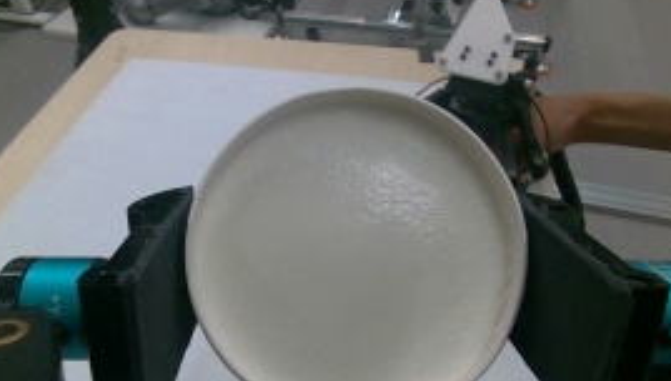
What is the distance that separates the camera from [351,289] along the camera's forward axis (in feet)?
0.290

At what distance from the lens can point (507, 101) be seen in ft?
1.434

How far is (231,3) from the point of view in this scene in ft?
6.669

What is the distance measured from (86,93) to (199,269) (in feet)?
2.174

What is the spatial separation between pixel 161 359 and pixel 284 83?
61.4 cm

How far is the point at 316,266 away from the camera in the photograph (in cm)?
8.9

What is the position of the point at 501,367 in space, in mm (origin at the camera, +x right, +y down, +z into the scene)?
(121, 129, 397)

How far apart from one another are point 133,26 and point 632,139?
6.066ft

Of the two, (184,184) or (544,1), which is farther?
(544,1)

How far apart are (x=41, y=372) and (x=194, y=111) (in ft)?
1.932

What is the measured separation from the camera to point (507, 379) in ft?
1.276

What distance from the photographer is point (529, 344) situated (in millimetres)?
91

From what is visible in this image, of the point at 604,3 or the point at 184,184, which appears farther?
the point at 604,3

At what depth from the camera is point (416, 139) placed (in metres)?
0.094

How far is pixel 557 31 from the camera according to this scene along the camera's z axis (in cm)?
223.5

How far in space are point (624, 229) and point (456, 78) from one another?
3.888ft

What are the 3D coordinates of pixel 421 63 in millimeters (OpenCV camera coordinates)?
(111, -164, 728)

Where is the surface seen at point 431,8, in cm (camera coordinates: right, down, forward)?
(32.8, -62.3, 193.8)

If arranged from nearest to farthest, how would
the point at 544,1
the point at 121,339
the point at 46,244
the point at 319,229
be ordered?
1. the point at 121,339
2. the point at 319,229
3. the point at 46,244
4. the point at 544,1

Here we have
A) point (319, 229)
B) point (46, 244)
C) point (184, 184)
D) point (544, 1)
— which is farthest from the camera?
point (544, 1)

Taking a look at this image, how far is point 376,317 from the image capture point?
8.7 centimetres

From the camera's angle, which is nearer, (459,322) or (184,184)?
(459,322)

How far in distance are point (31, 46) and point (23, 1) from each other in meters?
0.231
